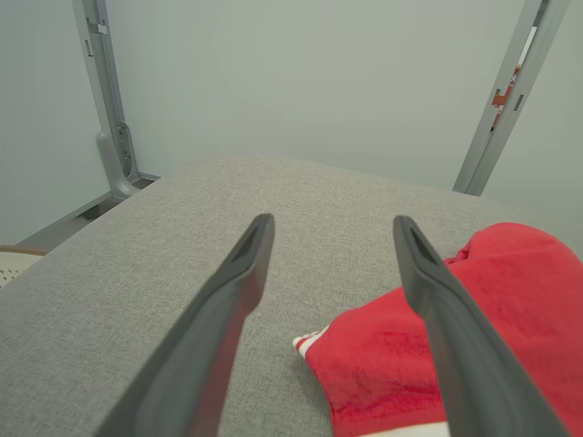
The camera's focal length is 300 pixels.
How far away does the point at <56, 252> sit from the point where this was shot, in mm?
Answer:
Roughly 306 mm from the viewpoint.
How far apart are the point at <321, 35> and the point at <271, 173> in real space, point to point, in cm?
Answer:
That's roughly 41.1 cm.
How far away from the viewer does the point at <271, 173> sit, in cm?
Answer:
Roughly 43.8 cm.
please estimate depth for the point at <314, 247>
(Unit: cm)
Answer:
Close to 29.7 cm.
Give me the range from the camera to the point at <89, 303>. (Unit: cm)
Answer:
It's about 24.3 cm away.
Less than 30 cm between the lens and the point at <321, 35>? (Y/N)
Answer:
N
